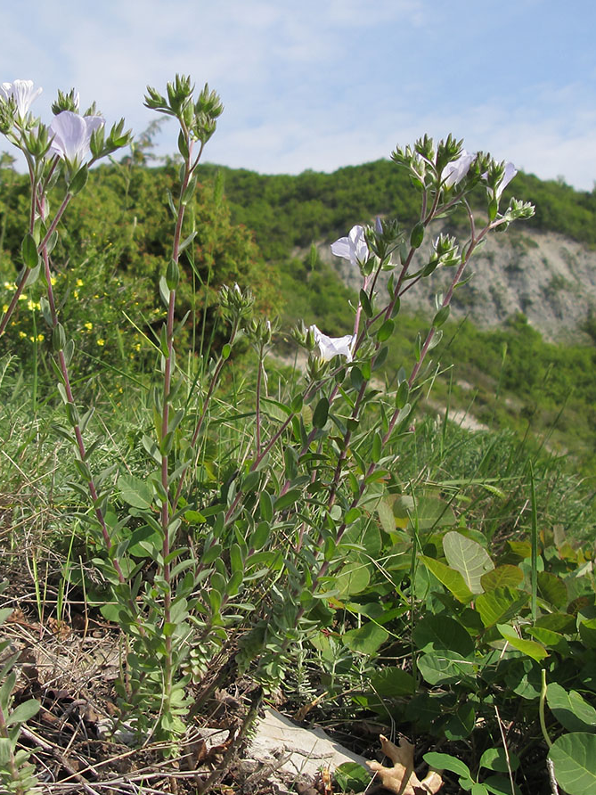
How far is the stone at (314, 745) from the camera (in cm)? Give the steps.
Opposite edges: (259, 721), (366, 768)
True span ≈ 9.3 cm
Span in pixels = √((366 − 259)² + (768 − 721)²) = 117 px
Focal length ≈ 940 px
Distance = focal length × true span ÷ span in pixels = 940 × 9.3 ÷ 117 = 74.7 cm
